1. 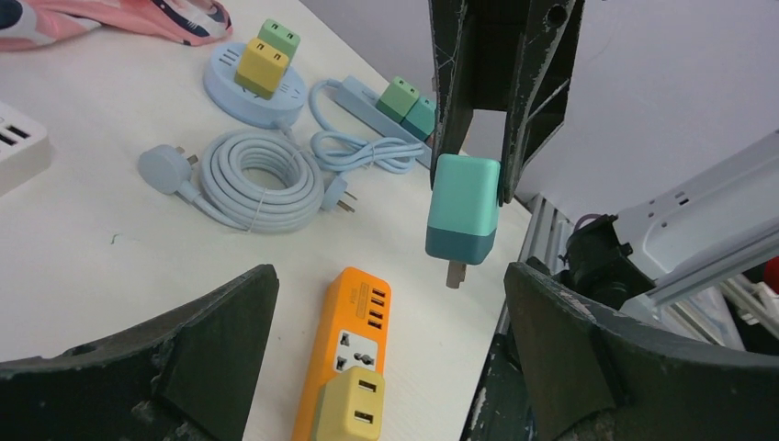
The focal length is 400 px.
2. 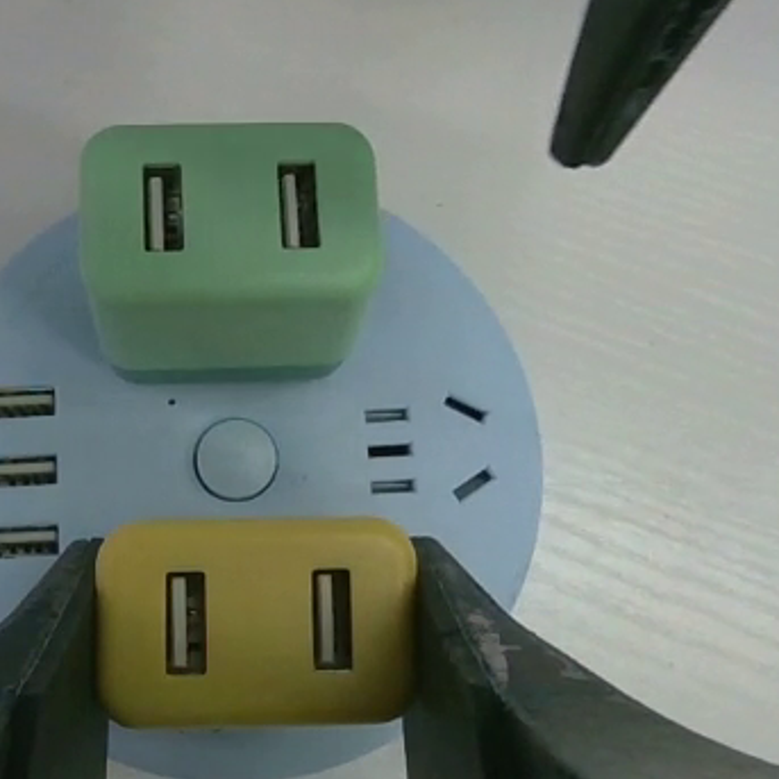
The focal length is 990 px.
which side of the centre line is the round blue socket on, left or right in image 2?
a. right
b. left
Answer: b.
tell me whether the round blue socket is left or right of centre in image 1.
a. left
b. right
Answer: a.
